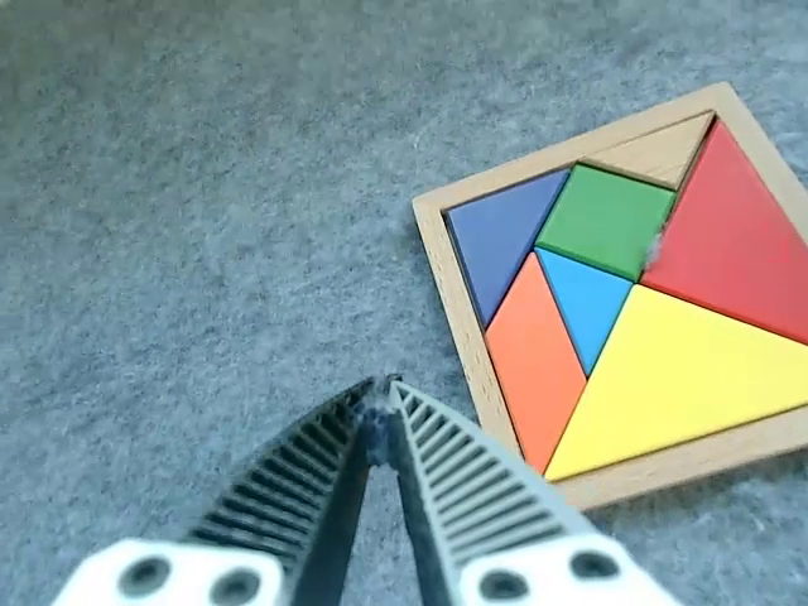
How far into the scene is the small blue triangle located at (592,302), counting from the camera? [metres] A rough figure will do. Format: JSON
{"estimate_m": 0.18}
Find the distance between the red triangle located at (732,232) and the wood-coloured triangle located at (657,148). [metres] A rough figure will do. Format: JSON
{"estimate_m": 0.04}
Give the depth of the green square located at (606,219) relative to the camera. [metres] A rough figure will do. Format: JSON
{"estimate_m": 0.20}
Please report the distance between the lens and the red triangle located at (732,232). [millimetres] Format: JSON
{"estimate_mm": 184}
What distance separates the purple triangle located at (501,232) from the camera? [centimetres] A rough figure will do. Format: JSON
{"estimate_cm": 20}
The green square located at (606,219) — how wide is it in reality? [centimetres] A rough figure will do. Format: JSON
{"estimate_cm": 3}
